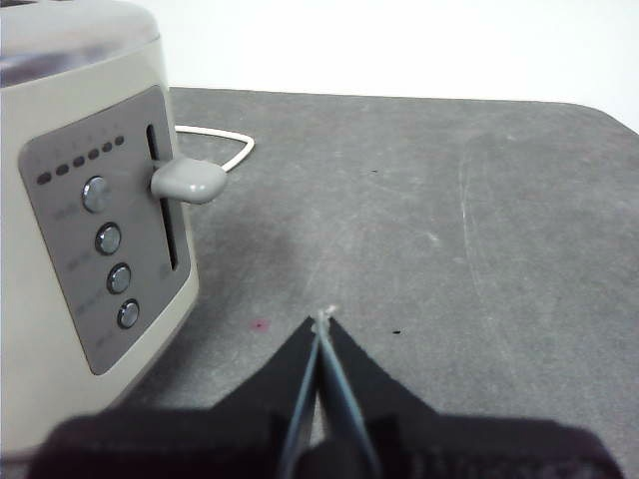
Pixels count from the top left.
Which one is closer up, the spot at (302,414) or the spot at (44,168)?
spot at (302,414)
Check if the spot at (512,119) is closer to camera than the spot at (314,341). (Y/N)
N
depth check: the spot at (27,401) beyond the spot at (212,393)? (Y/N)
N
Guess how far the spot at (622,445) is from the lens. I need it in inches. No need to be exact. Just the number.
9
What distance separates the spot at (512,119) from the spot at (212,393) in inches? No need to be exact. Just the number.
23
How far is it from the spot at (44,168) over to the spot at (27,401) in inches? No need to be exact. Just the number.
3
